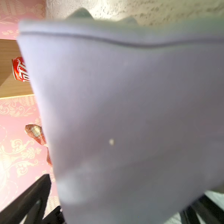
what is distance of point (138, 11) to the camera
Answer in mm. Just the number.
100

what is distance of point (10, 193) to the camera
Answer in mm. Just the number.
609

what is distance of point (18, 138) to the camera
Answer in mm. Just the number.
649

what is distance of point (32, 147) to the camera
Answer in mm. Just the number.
675

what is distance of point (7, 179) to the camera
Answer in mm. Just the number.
609

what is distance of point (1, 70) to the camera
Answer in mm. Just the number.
413

